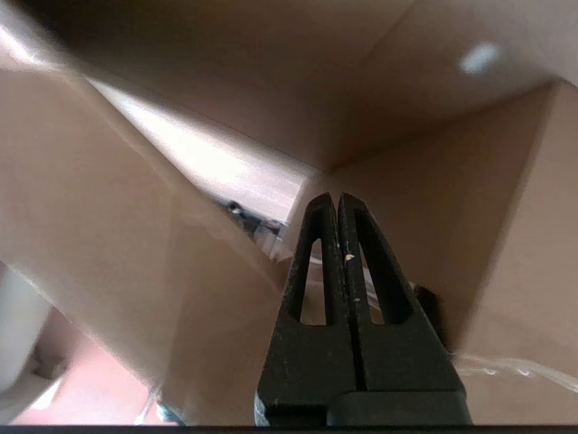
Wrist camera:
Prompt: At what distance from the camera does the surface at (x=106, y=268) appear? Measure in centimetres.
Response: 14.1 centimetres

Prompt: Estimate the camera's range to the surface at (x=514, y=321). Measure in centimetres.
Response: 13.6 centimetres

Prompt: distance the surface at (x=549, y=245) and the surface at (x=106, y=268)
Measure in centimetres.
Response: 16.5 centimetres

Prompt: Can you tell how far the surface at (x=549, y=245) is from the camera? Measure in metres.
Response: 0.143 metres

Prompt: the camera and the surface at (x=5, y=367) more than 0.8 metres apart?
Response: Yes

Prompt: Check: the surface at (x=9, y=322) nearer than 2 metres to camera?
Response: Yes

